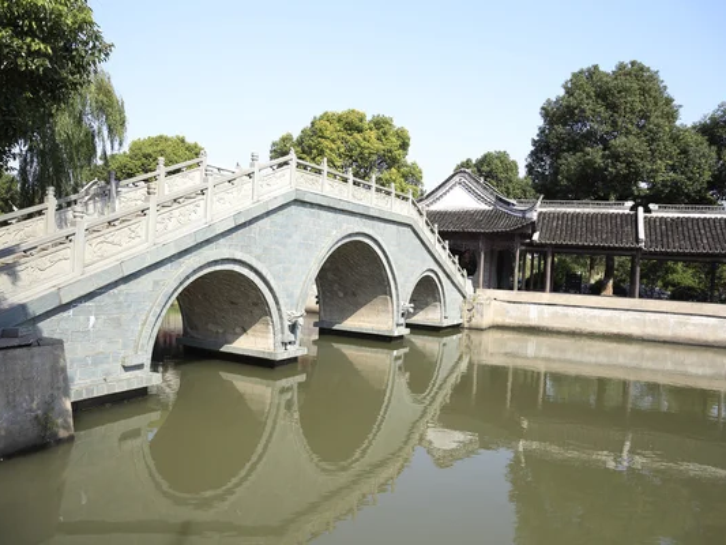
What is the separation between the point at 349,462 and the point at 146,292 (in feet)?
12.7

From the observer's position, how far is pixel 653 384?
1298 centimetres

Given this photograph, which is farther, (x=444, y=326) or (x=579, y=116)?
(x=579, y=116)

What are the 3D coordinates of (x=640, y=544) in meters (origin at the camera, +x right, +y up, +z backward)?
(2.68, -2.62, -5.51)

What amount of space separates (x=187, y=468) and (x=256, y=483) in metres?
0.90

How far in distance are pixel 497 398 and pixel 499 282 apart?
539 inches

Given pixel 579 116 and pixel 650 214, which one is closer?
pixel 650 214

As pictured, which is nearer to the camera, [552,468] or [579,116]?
[552,468]

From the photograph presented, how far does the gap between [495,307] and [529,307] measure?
46.3 inches

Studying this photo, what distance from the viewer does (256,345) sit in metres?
11.8

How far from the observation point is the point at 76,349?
292 inches

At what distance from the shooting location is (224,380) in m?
10.8

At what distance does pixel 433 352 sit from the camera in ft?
51.6

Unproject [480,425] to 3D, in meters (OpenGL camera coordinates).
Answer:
(1.90, -2.50, -9.23)

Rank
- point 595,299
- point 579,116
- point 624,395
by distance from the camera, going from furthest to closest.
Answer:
point 579,116 > point 595,299 > point 624,395

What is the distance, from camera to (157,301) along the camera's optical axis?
8432 millimetres

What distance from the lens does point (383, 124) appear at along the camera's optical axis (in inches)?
1137

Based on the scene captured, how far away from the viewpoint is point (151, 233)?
826cm

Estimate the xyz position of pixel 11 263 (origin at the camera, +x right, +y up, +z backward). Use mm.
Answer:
(-4169, 105, -6565)

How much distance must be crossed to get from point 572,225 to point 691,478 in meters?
15.1

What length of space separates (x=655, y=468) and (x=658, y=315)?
1254 cm

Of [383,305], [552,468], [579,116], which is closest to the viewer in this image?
[552,468]

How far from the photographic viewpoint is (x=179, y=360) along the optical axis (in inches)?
480
